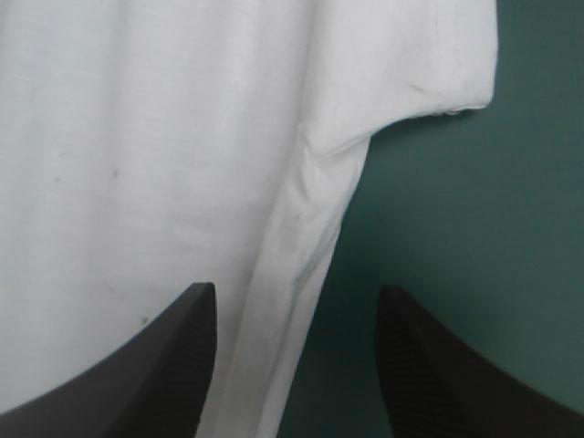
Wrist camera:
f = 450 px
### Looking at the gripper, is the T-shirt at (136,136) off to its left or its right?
Left.

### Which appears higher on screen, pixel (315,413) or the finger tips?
The finger tips.

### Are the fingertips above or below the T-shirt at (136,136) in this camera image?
Below.

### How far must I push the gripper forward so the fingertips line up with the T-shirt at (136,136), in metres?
Roughly 0.076 meters.

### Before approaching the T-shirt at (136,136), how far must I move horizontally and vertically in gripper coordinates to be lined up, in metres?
Left 0.064 meters; up 0.032 meters.

